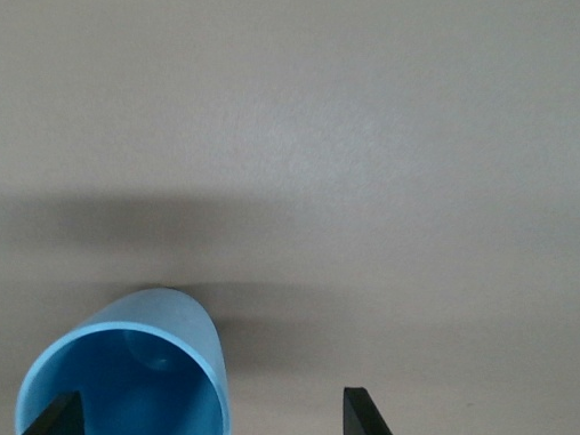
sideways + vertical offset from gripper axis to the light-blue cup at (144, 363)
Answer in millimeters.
left by 46 millimeters and down by 26 millimeters
